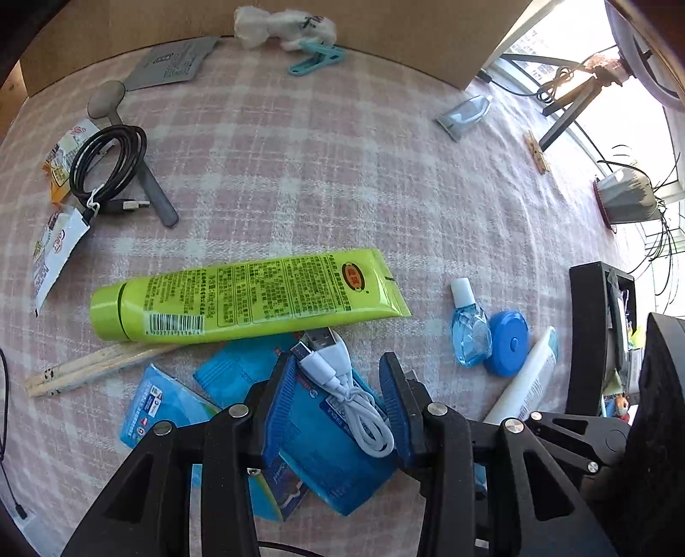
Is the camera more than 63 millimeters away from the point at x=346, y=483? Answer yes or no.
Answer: Yes
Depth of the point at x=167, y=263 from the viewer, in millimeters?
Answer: 115 millimeters
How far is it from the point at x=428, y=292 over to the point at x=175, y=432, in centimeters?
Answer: 15 centimeters
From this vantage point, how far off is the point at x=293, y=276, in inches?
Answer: 5 inches
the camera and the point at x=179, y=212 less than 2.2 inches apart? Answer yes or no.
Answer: No
